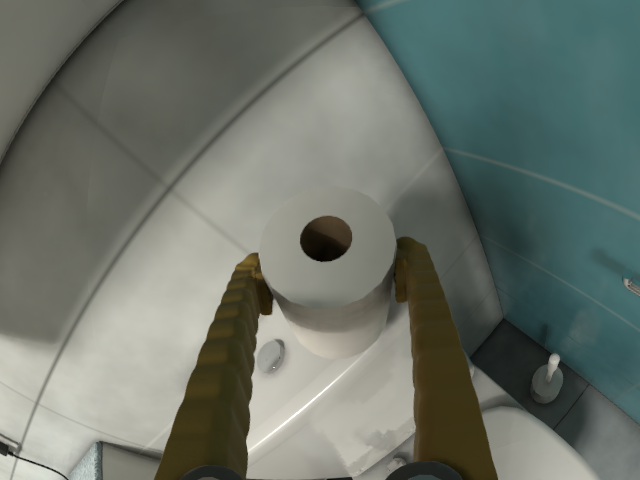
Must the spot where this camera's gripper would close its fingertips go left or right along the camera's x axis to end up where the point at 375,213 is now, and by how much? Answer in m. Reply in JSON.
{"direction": "right", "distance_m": 0.029}

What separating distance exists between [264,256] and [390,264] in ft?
0.262

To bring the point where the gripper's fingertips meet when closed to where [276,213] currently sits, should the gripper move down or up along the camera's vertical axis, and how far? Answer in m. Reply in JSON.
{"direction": "up", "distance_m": 0.044}

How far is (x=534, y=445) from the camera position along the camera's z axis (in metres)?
0.317

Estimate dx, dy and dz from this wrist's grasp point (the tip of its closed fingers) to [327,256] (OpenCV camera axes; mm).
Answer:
(-3, -11, 9)

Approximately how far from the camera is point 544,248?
15.93 inches

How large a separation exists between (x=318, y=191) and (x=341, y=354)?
5.03 inches

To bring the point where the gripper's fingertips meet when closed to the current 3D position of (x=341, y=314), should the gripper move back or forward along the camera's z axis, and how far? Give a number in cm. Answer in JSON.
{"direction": "back", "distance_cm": 6.7}

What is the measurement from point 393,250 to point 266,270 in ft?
0.262

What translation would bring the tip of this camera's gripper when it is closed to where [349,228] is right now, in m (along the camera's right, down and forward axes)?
(0.011, -0.032, -0.033)

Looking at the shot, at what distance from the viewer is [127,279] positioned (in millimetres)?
324

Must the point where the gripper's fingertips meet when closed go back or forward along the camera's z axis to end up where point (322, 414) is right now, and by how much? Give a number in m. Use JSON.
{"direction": "forward", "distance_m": 0.067}

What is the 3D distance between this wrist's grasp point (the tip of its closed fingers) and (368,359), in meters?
0.114

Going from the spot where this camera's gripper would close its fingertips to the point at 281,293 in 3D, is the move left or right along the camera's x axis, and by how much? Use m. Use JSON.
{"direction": "left", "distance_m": 0.032}

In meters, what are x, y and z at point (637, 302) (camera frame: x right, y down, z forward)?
(0.461, 0.091, 0.246)

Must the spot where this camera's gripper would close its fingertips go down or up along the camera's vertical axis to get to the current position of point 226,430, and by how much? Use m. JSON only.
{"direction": "down", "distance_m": 0.031}

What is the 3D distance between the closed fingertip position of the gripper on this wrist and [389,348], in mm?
121

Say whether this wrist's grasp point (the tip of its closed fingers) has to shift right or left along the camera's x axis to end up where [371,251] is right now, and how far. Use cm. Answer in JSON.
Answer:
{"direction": "right", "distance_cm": 2.3}

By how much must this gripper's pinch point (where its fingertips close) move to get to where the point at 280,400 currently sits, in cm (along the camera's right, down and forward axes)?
(-5.3, 15.4, 6.3)

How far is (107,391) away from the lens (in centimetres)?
36.7
